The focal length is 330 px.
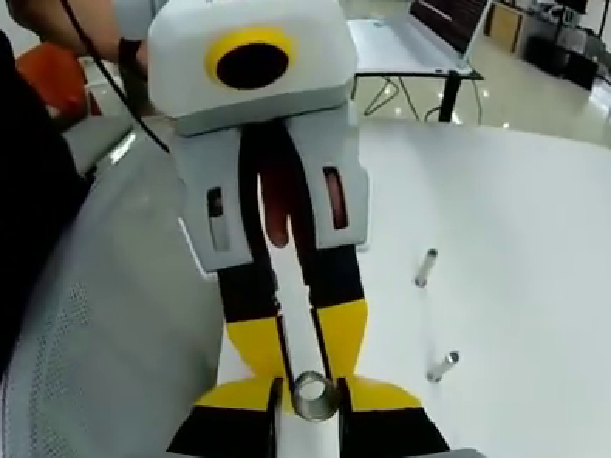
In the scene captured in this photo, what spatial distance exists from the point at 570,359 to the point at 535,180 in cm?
35.3

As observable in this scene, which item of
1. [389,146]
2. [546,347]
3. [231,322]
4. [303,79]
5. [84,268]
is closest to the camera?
[303,79]

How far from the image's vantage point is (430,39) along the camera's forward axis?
1.835 feet

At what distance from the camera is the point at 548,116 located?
2.35 meters

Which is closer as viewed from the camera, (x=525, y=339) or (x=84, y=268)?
(x=84, y=268)

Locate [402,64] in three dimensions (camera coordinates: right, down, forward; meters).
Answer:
(0.166, -0.280, 0.490)

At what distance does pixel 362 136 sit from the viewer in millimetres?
580

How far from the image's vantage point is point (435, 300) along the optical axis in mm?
351

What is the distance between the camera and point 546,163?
1.776 ft

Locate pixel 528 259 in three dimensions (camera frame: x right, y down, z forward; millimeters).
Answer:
(314, 41, 383)

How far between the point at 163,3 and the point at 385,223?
1.284 ft

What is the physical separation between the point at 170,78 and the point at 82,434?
295 mm

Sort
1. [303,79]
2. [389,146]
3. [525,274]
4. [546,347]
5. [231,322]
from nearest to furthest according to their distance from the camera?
[303,79]
[231,322]
[546,347]
[525,274]
[389,146]

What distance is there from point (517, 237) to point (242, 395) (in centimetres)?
46.2

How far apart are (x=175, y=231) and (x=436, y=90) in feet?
9.13

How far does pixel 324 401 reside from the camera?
107 millimetres

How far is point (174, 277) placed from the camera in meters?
0.35

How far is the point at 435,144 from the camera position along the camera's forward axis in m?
0.57

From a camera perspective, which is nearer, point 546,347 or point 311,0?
point 311,0

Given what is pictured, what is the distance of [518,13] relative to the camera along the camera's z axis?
127.57 inches

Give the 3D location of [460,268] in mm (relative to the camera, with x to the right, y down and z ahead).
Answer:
(195, 49, 380)

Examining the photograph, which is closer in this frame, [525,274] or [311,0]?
[311,0]

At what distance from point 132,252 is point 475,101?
291.3cm
